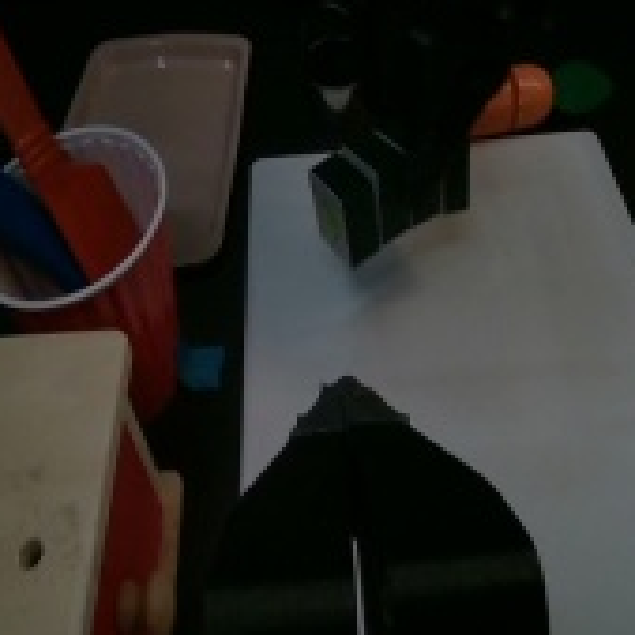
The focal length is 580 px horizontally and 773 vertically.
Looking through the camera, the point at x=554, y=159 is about 411 millimetres away.
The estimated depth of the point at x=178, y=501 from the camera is 290 millimetres.
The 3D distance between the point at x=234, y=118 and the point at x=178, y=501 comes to 244 millimetres.
